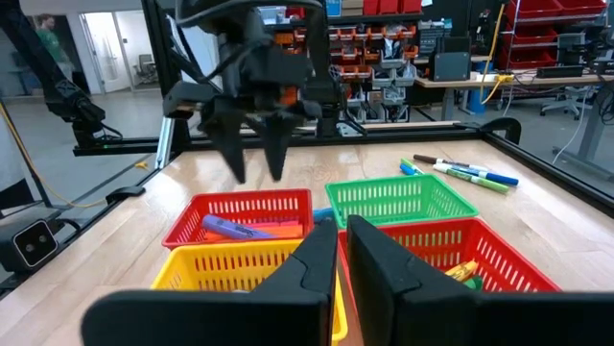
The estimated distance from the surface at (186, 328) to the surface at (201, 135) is eighty-five centimetres.
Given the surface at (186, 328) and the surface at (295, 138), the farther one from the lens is the surface at (295, 138).
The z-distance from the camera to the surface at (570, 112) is three hundred sixty-nine centimetres.
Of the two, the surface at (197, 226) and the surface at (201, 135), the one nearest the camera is the surface at (197, 226).
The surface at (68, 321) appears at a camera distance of twenty-nine centimetres.
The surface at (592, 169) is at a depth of two hundred forty-two centimetres.
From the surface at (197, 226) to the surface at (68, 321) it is fifteen centimetres.
